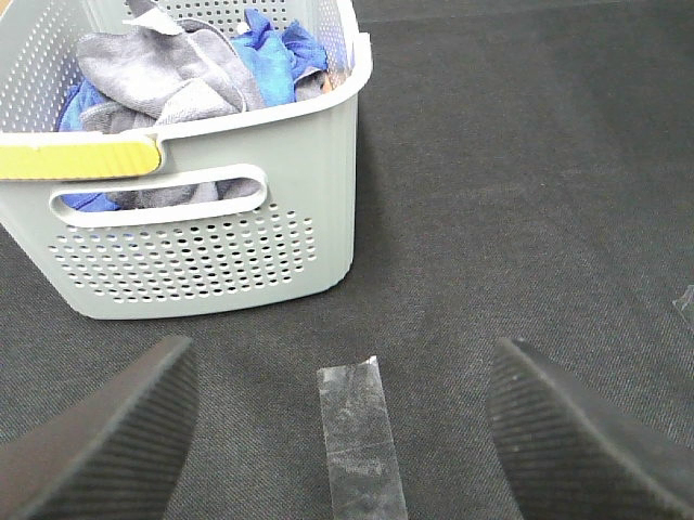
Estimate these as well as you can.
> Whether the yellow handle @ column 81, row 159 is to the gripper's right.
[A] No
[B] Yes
[A]
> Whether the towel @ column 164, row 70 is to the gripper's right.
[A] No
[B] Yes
[A]
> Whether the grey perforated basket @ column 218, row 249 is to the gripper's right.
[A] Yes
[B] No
[B]
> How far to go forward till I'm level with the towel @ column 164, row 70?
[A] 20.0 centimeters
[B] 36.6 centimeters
[B]
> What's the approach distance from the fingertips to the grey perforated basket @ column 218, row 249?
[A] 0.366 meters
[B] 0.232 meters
[B]
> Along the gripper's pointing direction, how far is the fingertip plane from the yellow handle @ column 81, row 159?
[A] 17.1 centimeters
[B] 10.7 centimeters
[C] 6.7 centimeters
[A]
